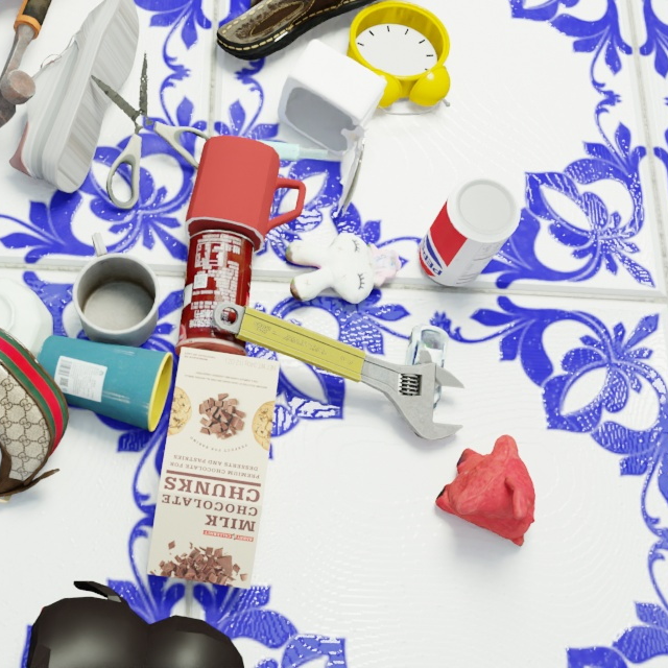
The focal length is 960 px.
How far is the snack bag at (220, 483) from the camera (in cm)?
90.1
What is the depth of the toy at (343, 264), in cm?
99.9
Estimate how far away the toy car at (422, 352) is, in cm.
97.0
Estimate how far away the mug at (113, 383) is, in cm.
92.7
